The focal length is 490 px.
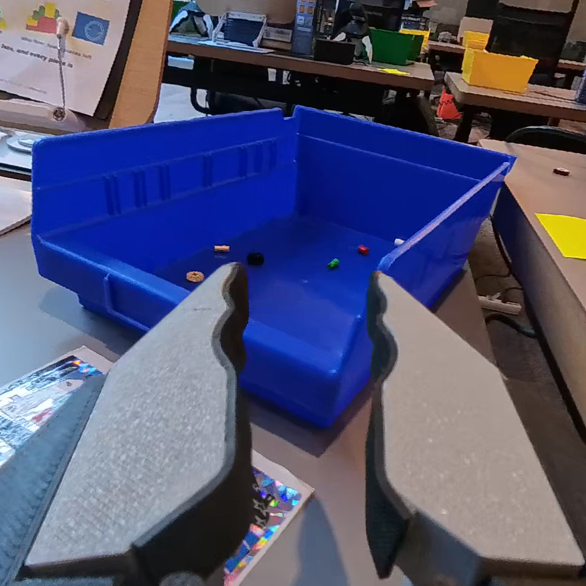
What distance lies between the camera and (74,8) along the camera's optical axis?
18.88 inches

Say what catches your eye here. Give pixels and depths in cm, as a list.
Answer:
- blue bin (165, 194): 36.3 cm

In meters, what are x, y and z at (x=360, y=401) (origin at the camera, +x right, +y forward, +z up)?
(0.039, 0.269, -0.061)

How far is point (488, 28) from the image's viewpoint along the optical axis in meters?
4.745

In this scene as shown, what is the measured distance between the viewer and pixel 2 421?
9.08 inches

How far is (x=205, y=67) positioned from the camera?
181.2 cm

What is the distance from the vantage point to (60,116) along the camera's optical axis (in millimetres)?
466

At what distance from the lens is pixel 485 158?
0.411 meters

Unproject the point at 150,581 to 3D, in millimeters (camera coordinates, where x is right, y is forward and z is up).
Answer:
(-18, 62, -38)

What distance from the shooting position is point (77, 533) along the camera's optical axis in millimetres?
65

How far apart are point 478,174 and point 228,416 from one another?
15.47 inches

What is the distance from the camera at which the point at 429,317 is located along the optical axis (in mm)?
112
